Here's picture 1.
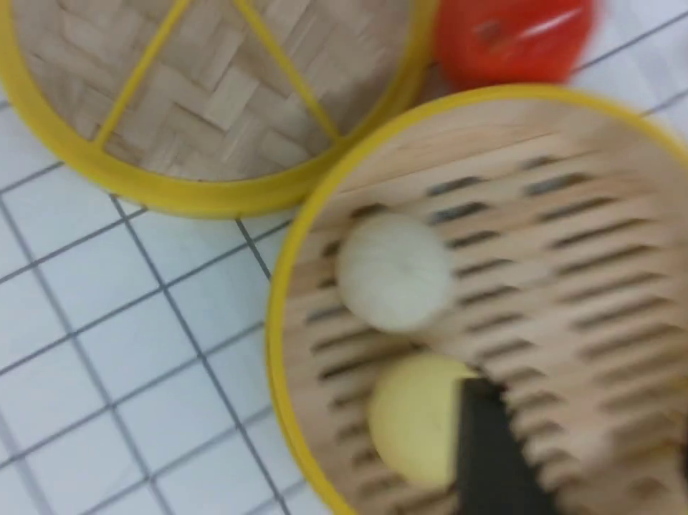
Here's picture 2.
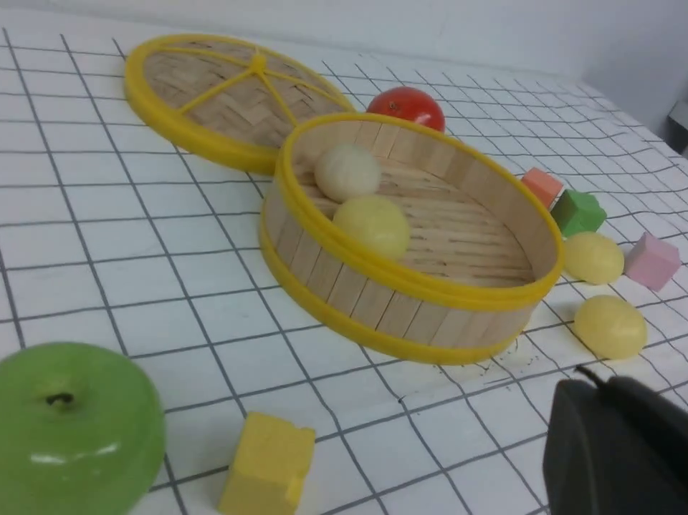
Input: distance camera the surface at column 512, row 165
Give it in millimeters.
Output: From the lens, the surface at column 512, row 165 is about 739 mm away.
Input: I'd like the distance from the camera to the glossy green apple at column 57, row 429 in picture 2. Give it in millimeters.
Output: The scene depth at the glossy green apple at column 57, row 429 in picture 2 is 233 mm.
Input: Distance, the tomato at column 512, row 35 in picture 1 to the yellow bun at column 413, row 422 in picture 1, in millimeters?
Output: The 3D distance between the tomato at column 512, row 35 in picture 1 and the yellow bun at column 413, row 422 in picture 1 comes to 167 mm.
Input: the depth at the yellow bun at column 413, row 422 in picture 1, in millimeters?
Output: The yellow bun at column 413, row 422 in picture 1 has a depth from the camera of 257 mm.
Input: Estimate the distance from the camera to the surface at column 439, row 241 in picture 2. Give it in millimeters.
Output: The surface at column 439, row 241 in picture 2 has a depth from the camera of 491 mm.
